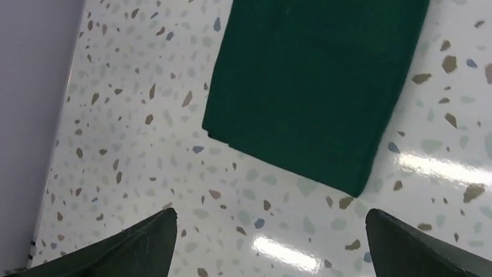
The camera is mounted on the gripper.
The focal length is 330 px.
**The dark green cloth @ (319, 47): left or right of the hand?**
right

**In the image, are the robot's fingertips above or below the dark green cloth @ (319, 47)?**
below

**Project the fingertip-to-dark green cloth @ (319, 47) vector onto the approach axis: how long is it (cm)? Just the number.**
28.0

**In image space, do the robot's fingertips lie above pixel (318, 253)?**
yes

